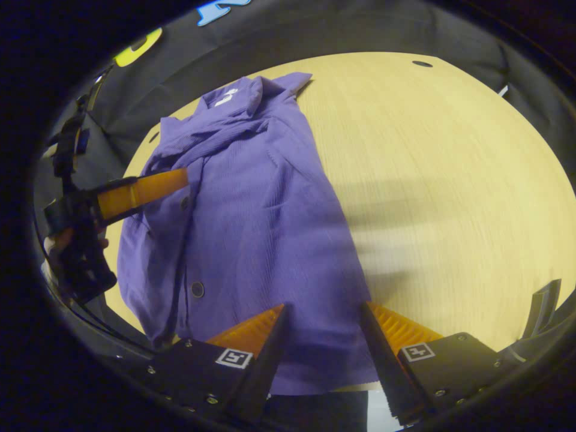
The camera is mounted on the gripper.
[request] Can you tell how far the pale wooden table at pixel x=444, y=180 is from the camera?
[reply] 13.7 centimeters
[request] Please report how much more distance separates the camera from point x=225, y=119 than from point x=380, y=189.
[reply] 9.5 centimeters
[request] How far into the scene is point x=399, y=253, counting from the camera?
[reply] 13.3 centimeters
[request] Which sits in front relative to the camera, point x=266, y=338 or point x=257, y=231?
[reply] point x=266, y=338
[request] Length of the straight line joining the pale wooden table at pixel x=444, y=180 and point x=399, y=253?
[reply] 9.7 centimeters
[request] What's the spatial distance between point x=266, y=338 and point x=243, y=250?
[reply] 9.9 centimeters
[request] Checking: how far is point x=218, y=97 from my camera right now?
[reply] 38.9 centimeters
